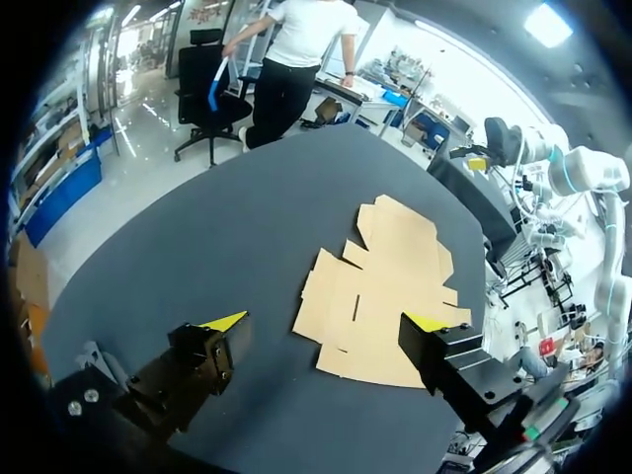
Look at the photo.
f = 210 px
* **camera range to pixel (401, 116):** 3254 mm
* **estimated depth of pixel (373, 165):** 575 mm
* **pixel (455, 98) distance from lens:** 2757 mm
